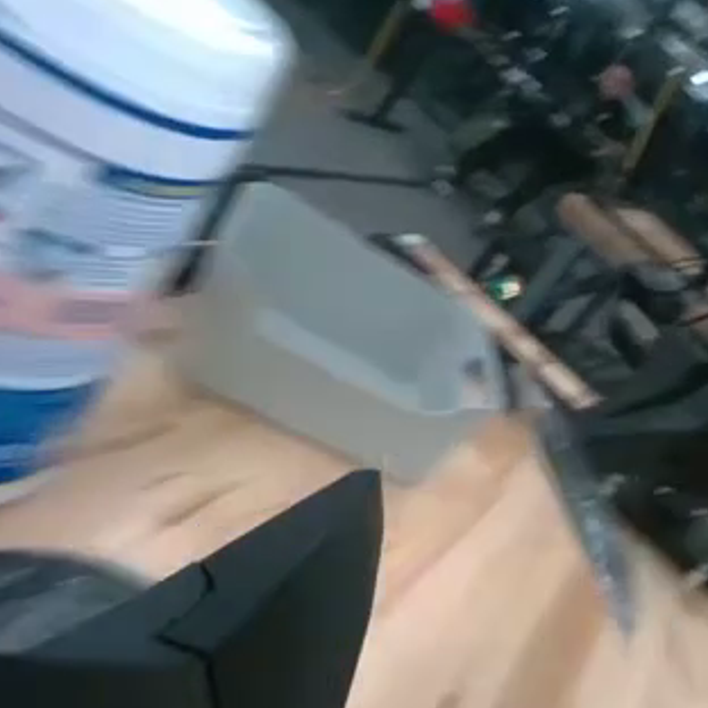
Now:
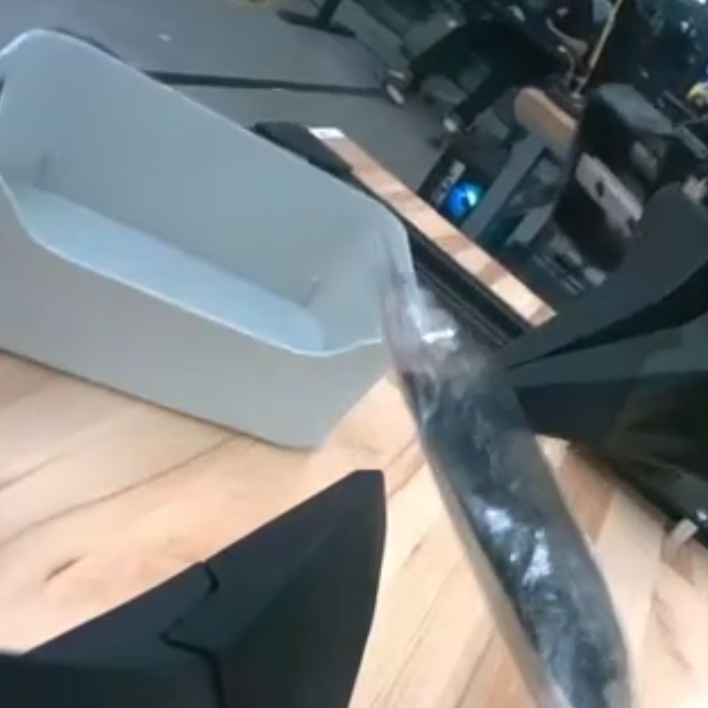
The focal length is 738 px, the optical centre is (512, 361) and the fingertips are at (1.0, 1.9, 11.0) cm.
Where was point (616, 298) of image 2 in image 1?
[641, 386]
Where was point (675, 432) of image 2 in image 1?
[675, 465]
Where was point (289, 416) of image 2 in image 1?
[405, 458]
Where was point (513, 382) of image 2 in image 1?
[586, 433]
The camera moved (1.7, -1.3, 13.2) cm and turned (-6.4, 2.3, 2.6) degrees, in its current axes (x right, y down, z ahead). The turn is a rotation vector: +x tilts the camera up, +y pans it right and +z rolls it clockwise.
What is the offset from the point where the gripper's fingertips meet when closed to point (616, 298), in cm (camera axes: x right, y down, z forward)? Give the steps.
Match in image 1: (641, 386)
Lens distortion: small
With the camera's turn undone = (641, 386) rotated by (6.4, -2.3, -2.6) degrees = (610, 298)
Parallax in x = 610 - 616 = -6 px, too small to triangulate
Estimated depth: about 19.0 cm
Right of the camera = (x - centre x) * depth / focal length = (616 - 512) * 19.0 / 738 = 2.7 cm
Down from the camera = (y - centre y) * depth / focal length = (298 - 361) * 19.0 / 738 = -1.6 cm
From the fingertips = (right, down, depth) - fingertips = (2.7, -1.6, 19.0) - (1.0, 1.9, 11.0) = (1.7, -3.5, 8.0) cm
Would closing now pinch that exact spot? no
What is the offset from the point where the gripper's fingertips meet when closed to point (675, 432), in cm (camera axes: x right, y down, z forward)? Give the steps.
Match in image 1: (675, 465)
Lens distortion: small
With the camera's turn undone = (675, 465) rotated by (6.4, -2.3, -2.6) degrees = (645, 375)
Parallax in y = 375 - 432 = -57 px
Pixels from centre = 375 - 361 = 14 px
Depth = (focal length * move down - pixels from centre * move ahead) / parallax = (738 * (-1.3) - 14 * 13.2) / (-57) = (-959.4 - 184.8) / (-57) = -1144.2 / (-57) = 20.1 cm
Right of the camera = (x - centre x) * depth / focal length = (675 - 512) * 20.1 / 738 = 4.4 cm
Down from the camera = (y - centre y) * depth / focal length = (432 - 361) * 20.1 / 738 = 1.9 cm
From the fingertips = (right, down, depth) - fingertips = (4.4, 1.9, 20.1) - (1.0, 1.9, 11.0) = (3.4, 0.0, 9.1) cm
Would closing now pinch that exact spot? no
